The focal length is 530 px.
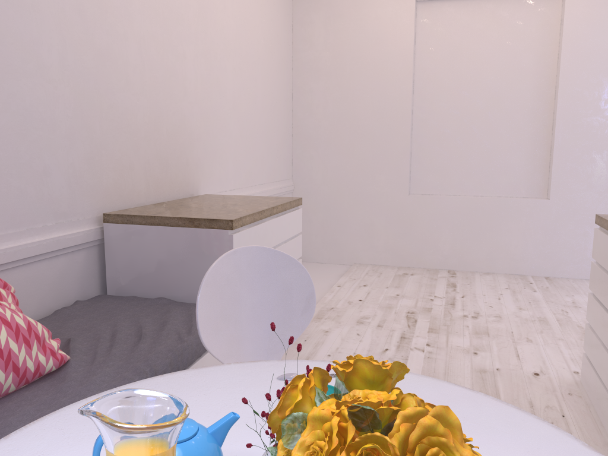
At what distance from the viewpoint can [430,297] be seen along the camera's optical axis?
4091 millimetres

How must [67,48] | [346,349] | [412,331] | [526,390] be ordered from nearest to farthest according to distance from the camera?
[67,48] < [526,390] < [346,349] < [412,331]

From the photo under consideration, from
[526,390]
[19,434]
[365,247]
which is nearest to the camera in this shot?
[19,434]

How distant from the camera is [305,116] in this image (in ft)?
16.9

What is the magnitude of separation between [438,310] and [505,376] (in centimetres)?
110

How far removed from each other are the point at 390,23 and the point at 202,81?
2224mm

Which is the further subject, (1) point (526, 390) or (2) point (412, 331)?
(2) point (412, 331)

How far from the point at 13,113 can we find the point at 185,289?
38.6 inches

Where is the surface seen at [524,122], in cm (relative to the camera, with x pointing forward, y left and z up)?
(474, -199, 95)

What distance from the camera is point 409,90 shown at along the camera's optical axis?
4.85m

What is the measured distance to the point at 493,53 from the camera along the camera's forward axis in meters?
4.73

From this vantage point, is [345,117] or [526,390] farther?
[345,117]

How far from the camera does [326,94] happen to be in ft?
16.6

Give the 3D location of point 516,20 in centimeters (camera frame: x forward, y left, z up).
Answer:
(464, -187, 183)

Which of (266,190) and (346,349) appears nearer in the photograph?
(346,349)

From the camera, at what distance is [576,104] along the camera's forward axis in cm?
448

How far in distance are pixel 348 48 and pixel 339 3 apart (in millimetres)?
413

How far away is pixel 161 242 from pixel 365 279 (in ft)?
8.45

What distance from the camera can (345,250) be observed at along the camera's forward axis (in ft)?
17.2

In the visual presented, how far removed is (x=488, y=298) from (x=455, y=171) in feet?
4.61

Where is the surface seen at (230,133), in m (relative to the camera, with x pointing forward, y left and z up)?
(3.84, 0.53, 0.69)

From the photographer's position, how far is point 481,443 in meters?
0.95

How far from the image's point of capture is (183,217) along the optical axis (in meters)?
2.33
